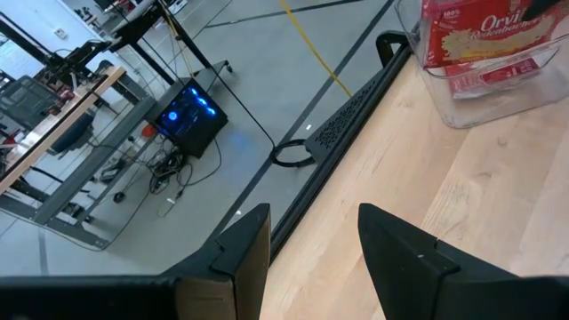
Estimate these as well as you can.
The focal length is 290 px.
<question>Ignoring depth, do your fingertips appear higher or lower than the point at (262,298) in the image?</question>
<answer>The fingertips are higher in the image.</answer>
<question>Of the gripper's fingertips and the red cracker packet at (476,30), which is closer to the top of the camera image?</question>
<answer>The red cracker packet at (476,30) is nearer the top of the camera image than the gripper's fingertips.</answer>
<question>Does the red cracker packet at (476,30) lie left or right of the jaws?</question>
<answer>Right!</answer>
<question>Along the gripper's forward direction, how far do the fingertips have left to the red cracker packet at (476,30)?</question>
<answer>It's 11 inches.</answer>
